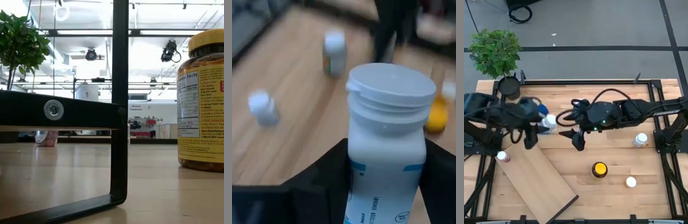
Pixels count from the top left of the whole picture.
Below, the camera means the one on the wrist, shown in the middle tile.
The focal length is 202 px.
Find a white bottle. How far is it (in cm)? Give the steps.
Location: (386, 143)
Edge pixels: (348, 143), (425, 144)
Size in the image = sqrt((425 - 348)^2 + (144 - 143)^2) = 77 px
True size ≈ 3.5 cm
Depth = focal length * true size / size in the image = 202 * 3.5 / 77 = 9.2 cm
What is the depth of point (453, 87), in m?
0.547
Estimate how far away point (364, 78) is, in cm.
8.5
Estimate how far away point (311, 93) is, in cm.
54.3
